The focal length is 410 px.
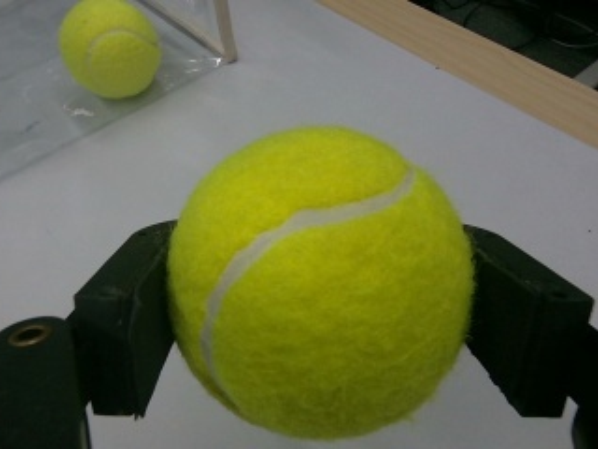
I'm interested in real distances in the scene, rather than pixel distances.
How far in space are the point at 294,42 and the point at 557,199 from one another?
0.762ft

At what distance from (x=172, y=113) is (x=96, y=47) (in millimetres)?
64

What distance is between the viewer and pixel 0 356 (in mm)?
58

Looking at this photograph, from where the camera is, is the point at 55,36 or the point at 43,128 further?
the point at 55,36

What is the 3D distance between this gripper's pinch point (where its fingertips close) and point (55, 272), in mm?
178

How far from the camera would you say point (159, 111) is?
0.29 meters

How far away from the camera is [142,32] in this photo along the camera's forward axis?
0.26 meters

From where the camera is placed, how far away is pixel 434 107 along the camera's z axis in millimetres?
300

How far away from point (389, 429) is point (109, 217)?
0.19 m

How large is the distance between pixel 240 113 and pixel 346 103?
0.08m

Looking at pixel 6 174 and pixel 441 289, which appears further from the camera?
pixel 6 174

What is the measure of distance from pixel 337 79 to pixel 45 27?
270mm

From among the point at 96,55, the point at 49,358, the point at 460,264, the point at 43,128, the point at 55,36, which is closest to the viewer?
the point at 49,358

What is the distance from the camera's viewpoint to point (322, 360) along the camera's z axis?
0.220 ft

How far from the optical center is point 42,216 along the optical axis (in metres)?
0.24

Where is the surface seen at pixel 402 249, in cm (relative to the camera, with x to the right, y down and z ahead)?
(1.8, 0.4, 7.0)

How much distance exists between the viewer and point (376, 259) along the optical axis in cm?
6.8

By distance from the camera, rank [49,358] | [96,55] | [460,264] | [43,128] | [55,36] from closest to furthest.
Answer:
[49,358]
[460,264]
[96,55]
[43,128]
[55,36]

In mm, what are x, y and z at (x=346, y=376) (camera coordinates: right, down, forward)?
(8, 25, 68)

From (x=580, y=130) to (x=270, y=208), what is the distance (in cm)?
34.1

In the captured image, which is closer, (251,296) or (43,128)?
(251,296)

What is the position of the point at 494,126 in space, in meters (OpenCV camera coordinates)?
(0.136, -0.069, 0.290)

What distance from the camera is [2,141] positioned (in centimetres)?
27.5

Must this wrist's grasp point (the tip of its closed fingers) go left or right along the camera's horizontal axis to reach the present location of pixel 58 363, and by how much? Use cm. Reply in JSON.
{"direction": "left", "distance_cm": 3.8}

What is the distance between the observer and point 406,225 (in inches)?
2.81

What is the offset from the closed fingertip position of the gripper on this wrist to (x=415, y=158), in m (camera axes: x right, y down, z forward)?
(0.074, -0.050, 0.160)

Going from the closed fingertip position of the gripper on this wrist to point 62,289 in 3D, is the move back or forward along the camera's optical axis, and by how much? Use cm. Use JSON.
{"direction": "forward", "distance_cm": 10.2}
